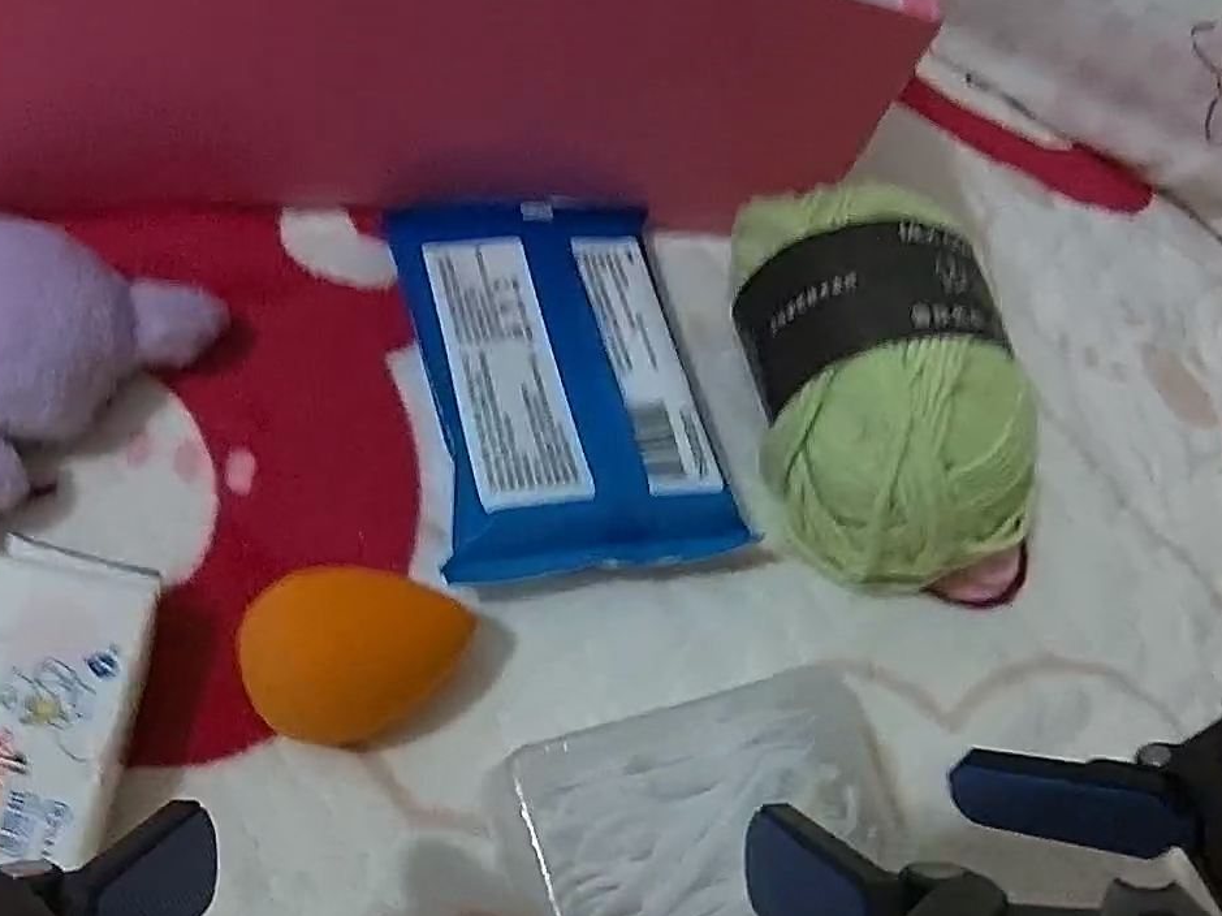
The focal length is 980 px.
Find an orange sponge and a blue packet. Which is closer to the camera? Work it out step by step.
Orange sponge: at (349, 653), depth: about 20.8 cm
Blue packet: at (564, 380), depth: about 25.4 cm
Depths: 20.8 < 25.4
Closer to the camera: orange sponge
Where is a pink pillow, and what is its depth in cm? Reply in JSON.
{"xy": [1214, 46], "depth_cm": 29.9}
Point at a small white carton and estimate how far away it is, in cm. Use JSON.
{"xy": [37, 731], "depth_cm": 19.4}
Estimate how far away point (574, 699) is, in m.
0.239
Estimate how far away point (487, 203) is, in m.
0.277
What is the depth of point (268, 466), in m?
0.247
